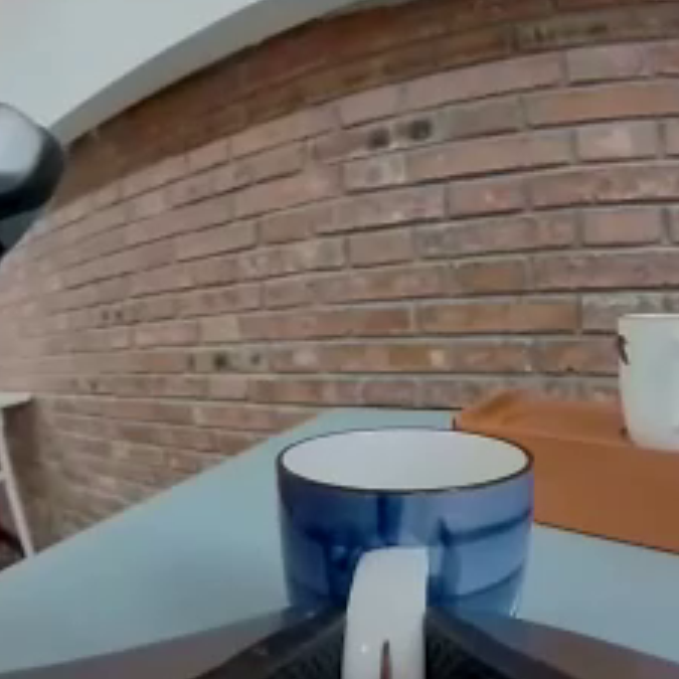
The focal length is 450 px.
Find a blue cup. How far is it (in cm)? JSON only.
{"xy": [402, 472], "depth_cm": 14.9}
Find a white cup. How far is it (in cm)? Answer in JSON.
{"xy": [671, 360], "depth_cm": 26.4}
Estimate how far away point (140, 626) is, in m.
0.249
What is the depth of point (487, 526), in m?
0.112
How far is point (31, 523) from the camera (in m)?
1.570
